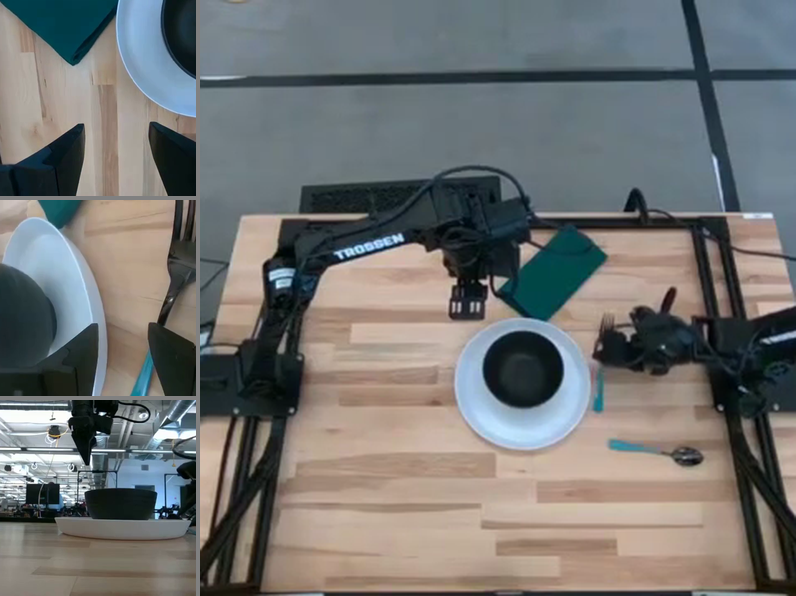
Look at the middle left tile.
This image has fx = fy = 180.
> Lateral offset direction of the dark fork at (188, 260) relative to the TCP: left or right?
right
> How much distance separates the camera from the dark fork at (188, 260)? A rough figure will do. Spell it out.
four inches
